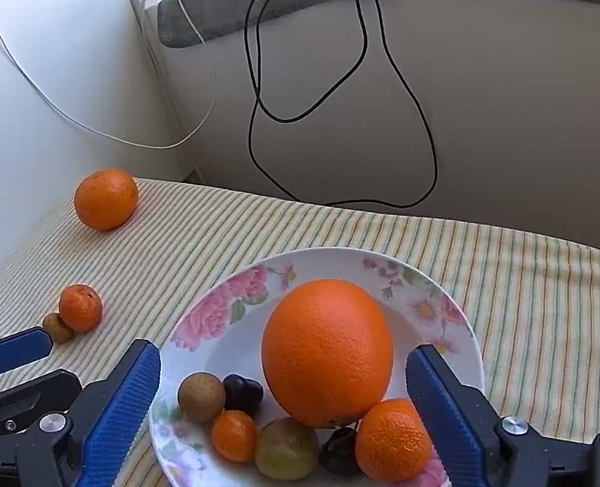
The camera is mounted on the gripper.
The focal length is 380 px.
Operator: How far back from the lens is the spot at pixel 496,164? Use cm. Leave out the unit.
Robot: 40.7
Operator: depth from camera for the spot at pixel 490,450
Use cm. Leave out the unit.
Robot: 6.4
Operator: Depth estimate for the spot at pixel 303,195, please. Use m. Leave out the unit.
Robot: 0.579
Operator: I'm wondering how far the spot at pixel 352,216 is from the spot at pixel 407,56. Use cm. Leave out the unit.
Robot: 21.0
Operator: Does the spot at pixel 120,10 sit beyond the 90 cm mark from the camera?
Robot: no
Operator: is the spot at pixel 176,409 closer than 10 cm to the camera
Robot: no
